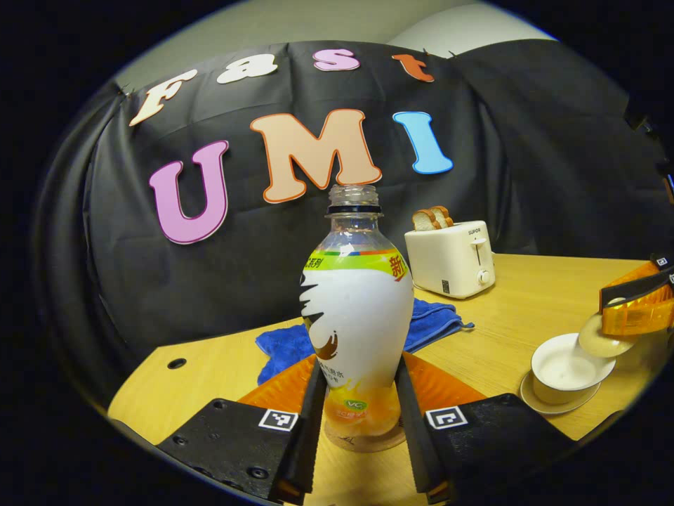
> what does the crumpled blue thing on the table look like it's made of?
soft fabric
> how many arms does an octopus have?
an octopus has eight arms.
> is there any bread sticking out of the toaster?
yes, there's bread sticking out of the top.
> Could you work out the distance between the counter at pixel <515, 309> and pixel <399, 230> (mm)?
Roughly 462 millimetres in a straight line.
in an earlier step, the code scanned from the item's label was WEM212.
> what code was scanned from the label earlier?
the code scanned from the label was WEM212.
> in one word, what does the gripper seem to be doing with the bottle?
grasping
